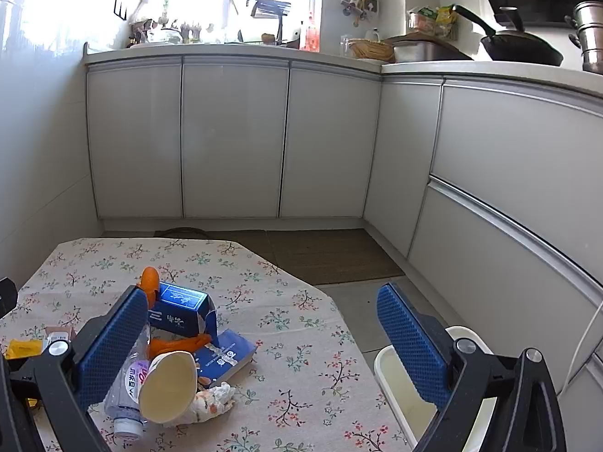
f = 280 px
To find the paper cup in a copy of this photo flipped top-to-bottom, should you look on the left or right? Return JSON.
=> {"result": "left"}
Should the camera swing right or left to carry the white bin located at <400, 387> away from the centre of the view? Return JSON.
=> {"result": "left"}
